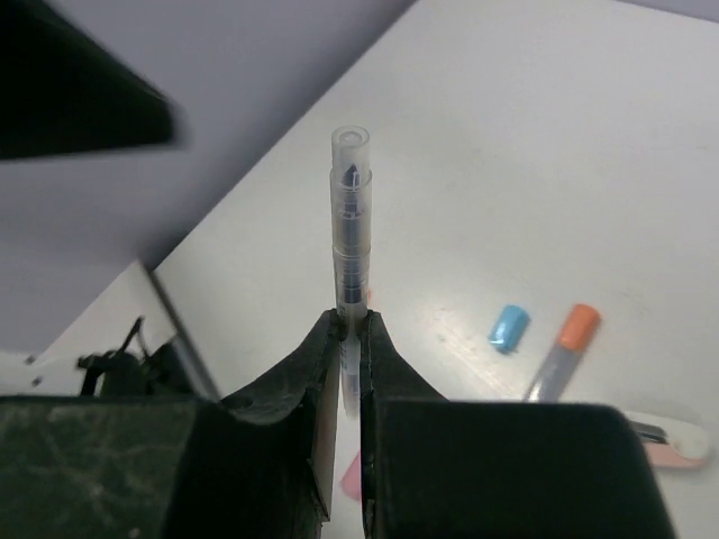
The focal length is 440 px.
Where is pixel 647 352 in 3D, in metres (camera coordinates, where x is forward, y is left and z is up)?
(0.373, -0.238, -0.073)

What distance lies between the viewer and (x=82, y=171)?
61.0 cm

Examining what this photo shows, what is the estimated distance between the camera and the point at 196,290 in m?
0.648

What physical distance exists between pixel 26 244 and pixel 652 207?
0.787 m

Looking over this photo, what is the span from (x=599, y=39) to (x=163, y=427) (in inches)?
25.63

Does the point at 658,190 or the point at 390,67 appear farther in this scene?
the point at 390,67

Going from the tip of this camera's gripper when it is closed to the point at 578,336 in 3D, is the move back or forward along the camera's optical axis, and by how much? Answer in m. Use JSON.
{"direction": "forward", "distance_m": 0.239}

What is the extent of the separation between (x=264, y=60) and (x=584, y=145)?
18.96 inches

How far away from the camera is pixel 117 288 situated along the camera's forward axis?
28.30 inches

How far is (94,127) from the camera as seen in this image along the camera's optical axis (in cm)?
12.7

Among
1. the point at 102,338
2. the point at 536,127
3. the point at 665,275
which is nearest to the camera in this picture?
the point at 665,275

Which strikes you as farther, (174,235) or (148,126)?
(174,235)

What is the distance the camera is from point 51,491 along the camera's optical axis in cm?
3.0

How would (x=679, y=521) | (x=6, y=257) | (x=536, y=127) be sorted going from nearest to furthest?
(x=679, y=521)
(x=536, y=127)
(x=6, y=257)

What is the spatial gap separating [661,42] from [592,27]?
8.5cm

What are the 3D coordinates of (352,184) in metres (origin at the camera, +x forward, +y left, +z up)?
(0.107, 0.004, 0.020)

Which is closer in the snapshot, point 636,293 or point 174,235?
point 636,293

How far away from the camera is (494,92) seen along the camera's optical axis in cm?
56.8

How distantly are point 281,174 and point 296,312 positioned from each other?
9.38 inches

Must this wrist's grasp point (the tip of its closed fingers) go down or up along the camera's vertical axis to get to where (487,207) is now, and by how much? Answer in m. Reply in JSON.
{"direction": "up", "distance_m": 0.086}

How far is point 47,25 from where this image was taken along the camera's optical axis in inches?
4.56

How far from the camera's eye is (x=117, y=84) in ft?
0.397

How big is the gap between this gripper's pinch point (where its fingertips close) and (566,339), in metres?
0.307

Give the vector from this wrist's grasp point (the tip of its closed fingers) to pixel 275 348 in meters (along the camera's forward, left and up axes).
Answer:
(0.394, 0.109, -0.082)

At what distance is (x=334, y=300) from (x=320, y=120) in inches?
12.39

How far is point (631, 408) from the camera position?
1.186 ft

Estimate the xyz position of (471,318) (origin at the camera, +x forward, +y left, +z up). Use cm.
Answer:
(45.3, -10.5, -5.4)
